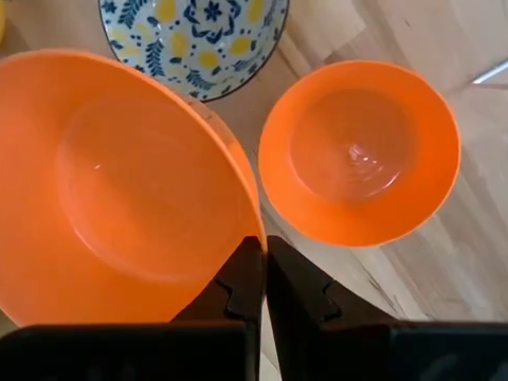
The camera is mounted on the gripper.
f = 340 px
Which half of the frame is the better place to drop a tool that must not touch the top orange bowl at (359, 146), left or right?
Left.
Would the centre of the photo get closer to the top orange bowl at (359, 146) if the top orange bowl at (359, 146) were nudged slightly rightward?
No.
